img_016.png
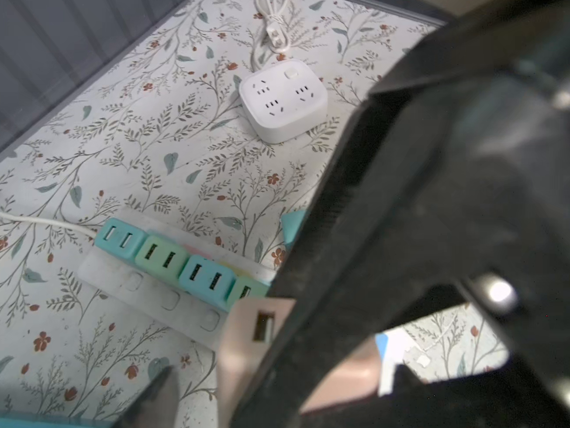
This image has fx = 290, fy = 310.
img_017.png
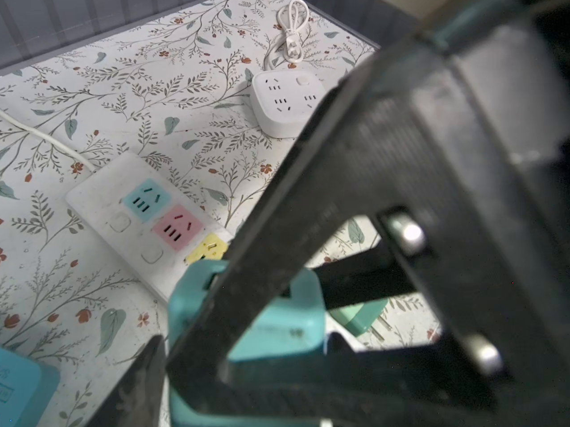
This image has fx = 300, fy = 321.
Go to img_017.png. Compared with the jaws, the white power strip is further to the left in the image.
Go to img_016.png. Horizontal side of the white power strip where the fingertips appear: right
